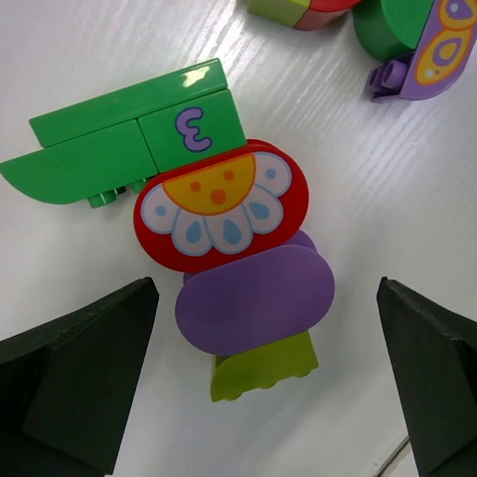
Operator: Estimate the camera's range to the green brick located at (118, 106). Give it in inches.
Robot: That's 5in.
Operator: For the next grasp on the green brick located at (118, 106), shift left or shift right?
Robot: Left, no doubt.
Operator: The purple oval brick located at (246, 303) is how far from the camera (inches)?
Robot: Maybe 6in.
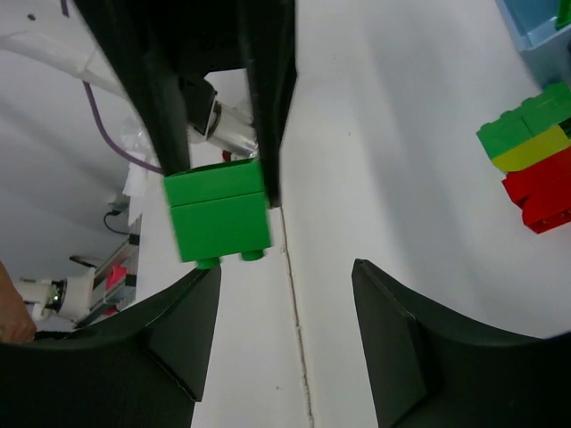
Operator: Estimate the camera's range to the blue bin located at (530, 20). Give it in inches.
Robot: That's 11in.
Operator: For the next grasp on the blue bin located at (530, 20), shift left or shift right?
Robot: Right, no doubt.
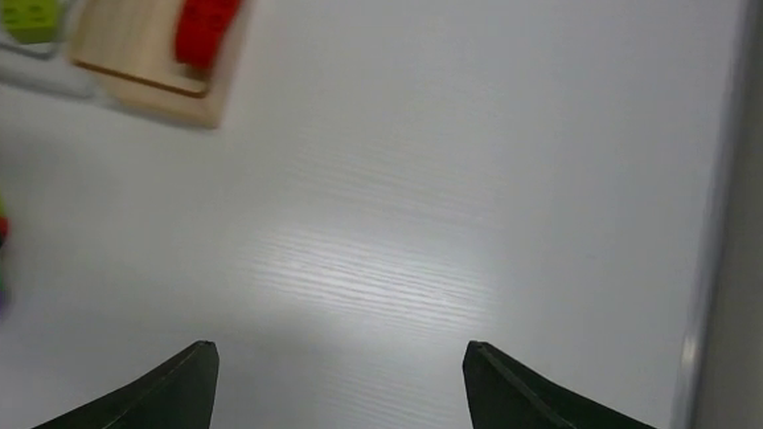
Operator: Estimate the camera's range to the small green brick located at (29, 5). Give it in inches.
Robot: That's 13in.
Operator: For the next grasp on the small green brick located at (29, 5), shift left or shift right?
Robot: Left, no doubt.
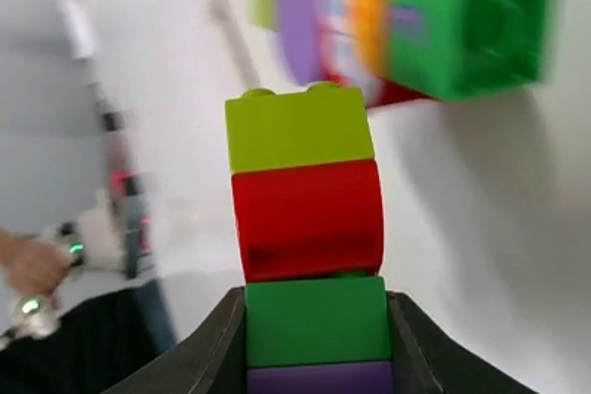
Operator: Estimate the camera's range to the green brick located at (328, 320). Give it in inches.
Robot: That's 5in.
